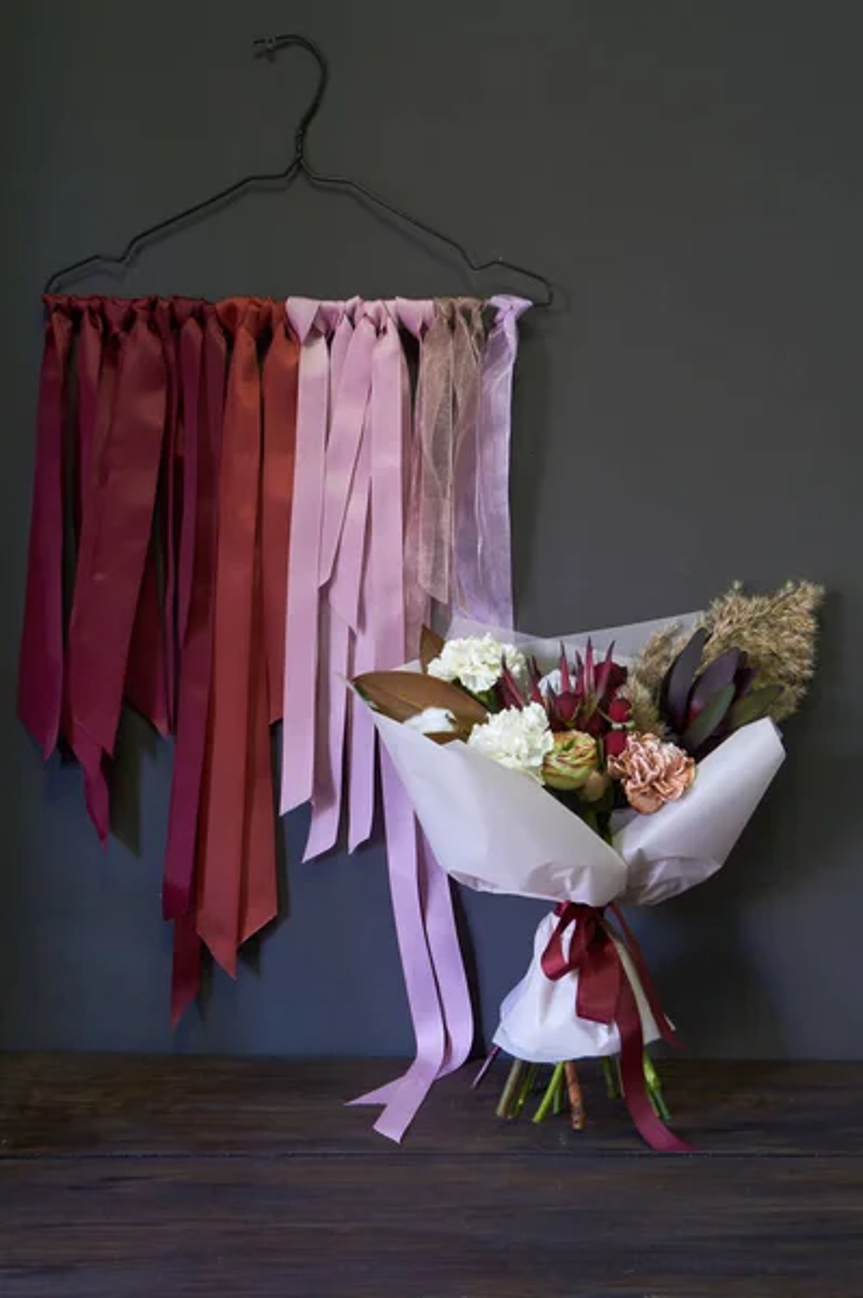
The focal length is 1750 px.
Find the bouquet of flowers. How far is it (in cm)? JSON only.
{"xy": [593, 803], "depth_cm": 132.5}
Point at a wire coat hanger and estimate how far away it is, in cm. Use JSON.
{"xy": [288, 178], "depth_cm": 148.2}
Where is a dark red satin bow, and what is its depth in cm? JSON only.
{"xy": [613, 1002], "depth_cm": 131.8}
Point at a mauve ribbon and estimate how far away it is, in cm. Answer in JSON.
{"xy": [401, 823], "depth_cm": 146.8}
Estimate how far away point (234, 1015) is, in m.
1.49
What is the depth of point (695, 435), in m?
1.49
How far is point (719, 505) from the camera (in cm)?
148.8
